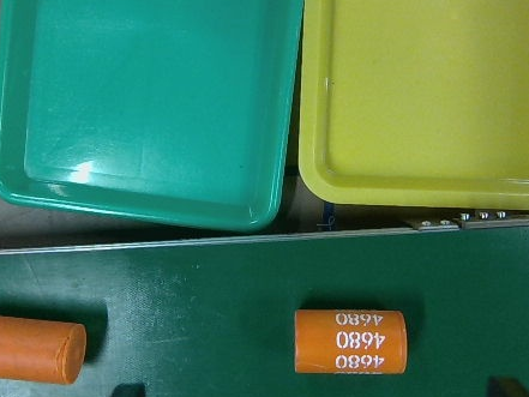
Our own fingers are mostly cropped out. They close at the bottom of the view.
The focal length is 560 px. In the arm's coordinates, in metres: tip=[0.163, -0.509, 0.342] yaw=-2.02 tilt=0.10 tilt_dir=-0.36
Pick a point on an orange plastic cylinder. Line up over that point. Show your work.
Orange plastic cylinder: pixel (336, 341)
Going straight down, the gripper lands at: (291, 260)
Gap right in the image: about 0.031 m
Gap up in the image: about -0.057 m
Image right, in the arm's axes = (cos(yaw), sin(yaw)) = (cos(-2.02), sin(-2.02)) = (-0.434, -0.901)
Image up, in the arm's axes = (-sin(yaw), cos(yaw)) = (0.901, -0.434)
Move = gap right * image right + gap up * image up = 0.031 * (-0.434, -0.901) + (-0.057) * (0.901, -0.434) = (-0.065, -0.003) m
New position = tip + move = (0.163, -0.509) + (-0.065, -0.003) = (0.098, -0.512) m
Length of the move = sqrt((-0.065)^2 + (-0.003)^2) = 0.065 m
Lined up before the move (within 0.02 m)? 0.065 >= 0.02, so no
